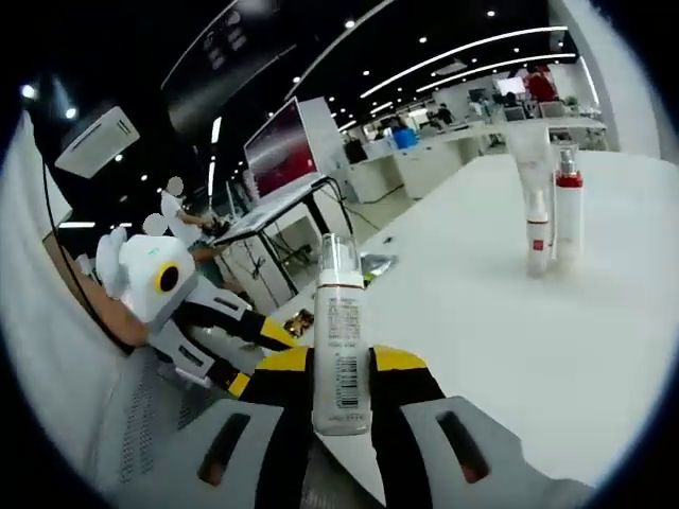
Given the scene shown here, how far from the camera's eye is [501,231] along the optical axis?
0.336m

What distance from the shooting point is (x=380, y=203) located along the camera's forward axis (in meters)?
3.614

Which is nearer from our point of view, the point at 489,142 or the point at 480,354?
the point at 480,354

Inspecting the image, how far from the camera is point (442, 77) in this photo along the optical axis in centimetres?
412.0

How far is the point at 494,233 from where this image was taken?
1.121 ft

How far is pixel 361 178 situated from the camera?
3603mm

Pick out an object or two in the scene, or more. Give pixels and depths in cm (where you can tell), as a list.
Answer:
- clear pump bottle (340, 318)
- red-capped bottle (568, 212)
- white tube (530, 196): 19.4 cm

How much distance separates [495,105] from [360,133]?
3521 millimetres

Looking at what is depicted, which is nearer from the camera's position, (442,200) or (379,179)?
(442,200)

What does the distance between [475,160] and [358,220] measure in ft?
8.076

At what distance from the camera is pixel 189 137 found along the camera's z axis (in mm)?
586

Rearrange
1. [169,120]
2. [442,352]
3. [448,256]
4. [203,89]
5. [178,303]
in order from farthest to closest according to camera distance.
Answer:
[169,120]
[203,89]
[448,256]
[442,352]
[178,303]

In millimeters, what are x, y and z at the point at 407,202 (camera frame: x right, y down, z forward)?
(958, -703, 3096)

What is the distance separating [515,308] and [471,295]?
0.217 ft

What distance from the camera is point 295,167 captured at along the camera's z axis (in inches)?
23.22

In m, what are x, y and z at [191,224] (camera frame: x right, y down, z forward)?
(-1.458, -0.256, 1.818)

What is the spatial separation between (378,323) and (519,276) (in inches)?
8.33

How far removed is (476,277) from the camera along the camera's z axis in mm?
279
